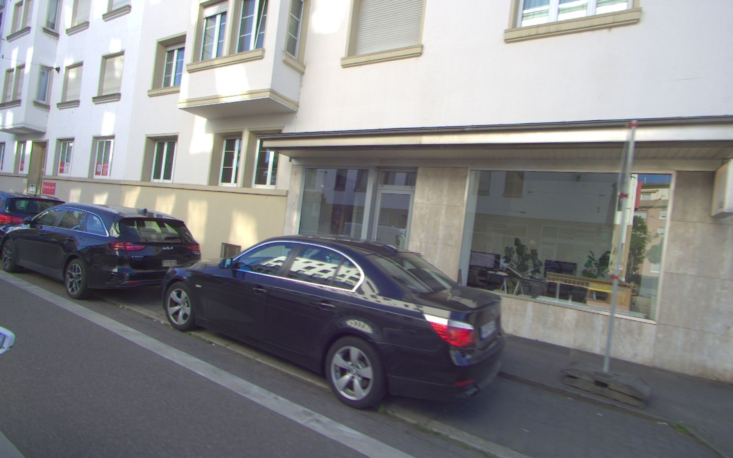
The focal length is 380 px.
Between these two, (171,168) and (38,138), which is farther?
(38,138)

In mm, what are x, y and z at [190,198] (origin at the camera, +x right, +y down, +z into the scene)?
(-5384, -1187, 11427)

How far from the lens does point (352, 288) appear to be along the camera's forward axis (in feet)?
12.1

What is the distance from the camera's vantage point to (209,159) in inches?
438

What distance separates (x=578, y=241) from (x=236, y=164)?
10516mm

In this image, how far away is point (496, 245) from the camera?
11.5 m

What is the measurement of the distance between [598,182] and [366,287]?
415 inches

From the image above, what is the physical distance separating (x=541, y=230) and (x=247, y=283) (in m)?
10.3

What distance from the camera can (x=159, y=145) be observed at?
43.9ft

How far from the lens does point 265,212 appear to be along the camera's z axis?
978 cm

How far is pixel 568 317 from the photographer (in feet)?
20.0

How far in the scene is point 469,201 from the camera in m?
7.26

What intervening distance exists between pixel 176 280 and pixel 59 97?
1720 cm

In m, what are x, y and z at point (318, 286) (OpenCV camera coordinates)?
(-0.52, 0.48, 3.95)

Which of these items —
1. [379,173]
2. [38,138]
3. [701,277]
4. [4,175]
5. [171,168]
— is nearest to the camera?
[701,277]

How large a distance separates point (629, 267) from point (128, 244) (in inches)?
483

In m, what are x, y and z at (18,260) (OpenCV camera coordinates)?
(-6.63, 0.39, 7.14)

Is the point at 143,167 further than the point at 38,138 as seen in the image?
No

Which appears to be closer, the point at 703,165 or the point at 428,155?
the point at 703,165

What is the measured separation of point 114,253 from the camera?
18.6 ft

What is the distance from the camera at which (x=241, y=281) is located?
425 centimetres

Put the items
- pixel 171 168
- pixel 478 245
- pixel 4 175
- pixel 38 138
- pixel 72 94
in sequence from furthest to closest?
pixel 4 175 > pixel 38 138 > pixel 72 94 > pixel 171 168 > pixel 478 245

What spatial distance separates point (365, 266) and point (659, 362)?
4.82 metres
